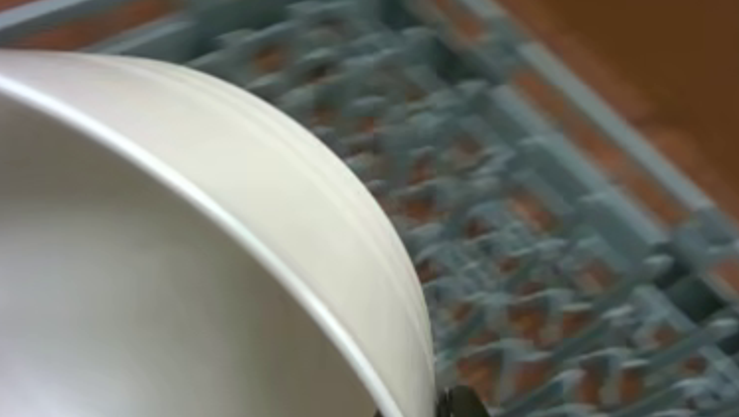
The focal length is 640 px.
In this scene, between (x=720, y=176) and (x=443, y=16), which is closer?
(x=443, y=16)

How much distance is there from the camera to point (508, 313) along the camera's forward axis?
1.359 feet

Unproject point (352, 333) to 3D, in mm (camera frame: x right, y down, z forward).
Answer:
(-2, 14, 73)

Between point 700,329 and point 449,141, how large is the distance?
217 millimetres

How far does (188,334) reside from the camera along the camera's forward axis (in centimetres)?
14.7

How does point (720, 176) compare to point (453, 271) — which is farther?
point (720, 176)

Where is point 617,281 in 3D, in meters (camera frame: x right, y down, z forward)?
(0.172, 0.051, 0.431)

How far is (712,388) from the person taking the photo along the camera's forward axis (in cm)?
41.6

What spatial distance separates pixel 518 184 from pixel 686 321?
0.490 ft

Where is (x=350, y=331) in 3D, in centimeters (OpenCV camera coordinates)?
(-0.2, 1.4, 7.4)

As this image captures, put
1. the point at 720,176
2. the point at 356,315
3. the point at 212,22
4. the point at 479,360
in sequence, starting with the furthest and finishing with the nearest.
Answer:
the point at 720,176 → the point at 212,22 → the point at 479,360 → the point at 356,315

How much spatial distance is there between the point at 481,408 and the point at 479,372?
0.325m

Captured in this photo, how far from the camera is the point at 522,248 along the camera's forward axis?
0.434 metres

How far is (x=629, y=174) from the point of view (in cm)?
40.8

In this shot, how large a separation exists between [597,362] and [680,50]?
0.958ft

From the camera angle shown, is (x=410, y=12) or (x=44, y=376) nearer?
(x=44, y=376)

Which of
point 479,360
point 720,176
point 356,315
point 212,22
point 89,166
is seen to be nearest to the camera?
point 356,315

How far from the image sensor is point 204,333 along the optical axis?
0.480 feet

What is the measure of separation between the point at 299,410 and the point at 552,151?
32.6cm

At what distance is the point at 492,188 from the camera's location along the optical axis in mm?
448

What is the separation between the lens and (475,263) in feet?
1.391

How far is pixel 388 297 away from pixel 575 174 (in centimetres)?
35.5

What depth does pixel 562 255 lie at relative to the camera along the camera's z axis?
434mm
